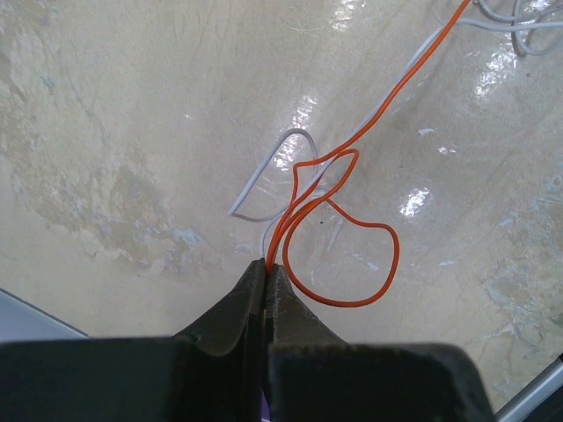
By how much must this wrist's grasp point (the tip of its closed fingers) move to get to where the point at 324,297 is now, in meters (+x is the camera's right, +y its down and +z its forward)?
(0.034, 0.034, 0.092)

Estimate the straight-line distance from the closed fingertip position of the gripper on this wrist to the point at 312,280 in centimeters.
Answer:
9.6

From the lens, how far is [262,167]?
0.708ft

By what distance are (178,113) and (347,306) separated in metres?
0.17

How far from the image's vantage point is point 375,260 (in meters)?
0.22

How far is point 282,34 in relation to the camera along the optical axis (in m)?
0.18

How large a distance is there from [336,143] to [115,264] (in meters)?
0.20

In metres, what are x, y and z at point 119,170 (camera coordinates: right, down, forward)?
(-0.120, -0.031, 0.243)

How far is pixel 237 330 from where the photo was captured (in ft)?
0.25

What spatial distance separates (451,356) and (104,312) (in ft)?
1.10

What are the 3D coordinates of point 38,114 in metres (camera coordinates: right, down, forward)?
(-0.178, -0.071, 0.243)

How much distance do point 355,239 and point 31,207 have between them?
0.26 metres

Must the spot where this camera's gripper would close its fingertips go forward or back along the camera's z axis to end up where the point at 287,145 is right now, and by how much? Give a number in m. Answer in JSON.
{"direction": "forward", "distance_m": 0.059}

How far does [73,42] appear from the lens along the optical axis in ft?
0.71

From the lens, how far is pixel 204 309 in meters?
0.27

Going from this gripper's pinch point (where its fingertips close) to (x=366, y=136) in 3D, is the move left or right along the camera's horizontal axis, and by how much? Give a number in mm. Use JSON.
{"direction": "right", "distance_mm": 53}

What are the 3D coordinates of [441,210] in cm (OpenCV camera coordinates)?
(8.9, -0.2, 19.8)

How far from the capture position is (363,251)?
22.0 centimetres

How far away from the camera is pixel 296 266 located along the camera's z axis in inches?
9.32

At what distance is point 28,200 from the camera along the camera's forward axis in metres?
0.28

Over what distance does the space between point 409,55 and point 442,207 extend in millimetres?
86

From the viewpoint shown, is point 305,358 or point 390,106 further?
point 390,106

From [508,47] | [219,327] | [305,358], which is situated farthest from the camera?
[508,47]

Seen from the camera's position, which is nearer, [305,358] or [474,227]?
[305,358]

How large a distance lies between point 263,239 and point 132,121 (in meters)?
0.12

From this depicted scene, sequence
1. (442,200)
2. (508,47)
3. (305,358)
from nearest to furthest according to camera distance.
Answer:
(305,358), (508,47), (442,200)

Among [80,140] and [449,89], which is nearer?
[449,89]
